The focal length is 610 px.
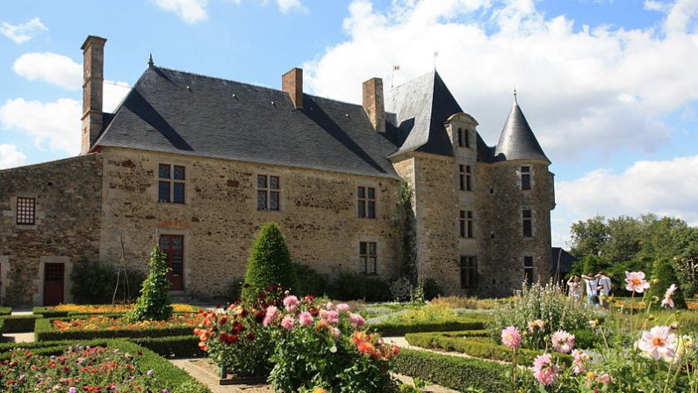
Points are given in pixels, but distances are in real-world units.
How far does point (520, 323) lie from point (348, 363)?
4199mm

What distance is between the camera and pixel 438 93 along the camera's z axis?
25281 millimetres

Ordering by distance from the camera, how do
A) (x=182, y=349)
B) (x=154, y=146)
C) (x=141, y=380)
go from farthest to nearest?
(x=154, y=146) > (x=182, y=349) > (x=141, y=380)

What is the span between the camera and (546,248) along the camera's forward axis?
952 inches

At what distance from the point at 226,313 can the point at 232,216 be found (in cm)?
1245

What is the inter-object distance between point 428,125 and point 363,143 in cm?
262

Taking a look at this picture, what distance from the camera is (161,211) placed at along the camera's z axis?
1836cm

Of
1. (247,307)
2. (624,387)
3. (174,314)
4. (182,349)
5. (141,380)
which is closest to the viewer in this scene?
(624,387)

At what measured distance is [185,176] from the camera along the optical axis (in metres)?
18.9

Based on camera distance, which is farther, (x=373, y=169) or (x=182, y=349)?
(x=373, y=169)

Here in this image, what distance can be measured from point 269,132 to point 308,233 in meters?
3.87

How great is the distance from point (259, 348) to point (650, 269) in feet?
59.7

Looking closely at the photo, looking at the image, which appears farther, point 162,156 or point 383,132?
point 383,132

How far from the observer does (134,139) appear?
1811cm

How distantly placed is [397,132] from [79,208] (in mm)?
13265

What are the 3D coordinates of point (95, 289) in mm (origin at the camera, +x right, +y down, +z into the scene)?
(-6970, 2557, 16703)

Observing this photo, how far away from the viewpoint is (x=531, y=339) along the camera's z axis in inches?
330

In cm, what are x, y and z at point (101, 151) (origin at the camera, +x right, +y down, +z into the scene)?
(-718, -130, 1762)

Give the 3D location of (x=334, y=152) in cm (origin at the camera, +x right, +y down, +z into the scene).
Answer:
(-52, -163, 2261)

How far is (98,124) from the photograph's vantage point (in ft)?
61.2

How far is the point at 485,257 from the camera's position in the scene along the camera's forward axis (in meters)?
24.9

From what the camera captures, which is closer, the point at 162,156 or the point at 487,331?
the point at 487,331

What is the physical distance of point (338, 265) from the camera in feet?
71.1
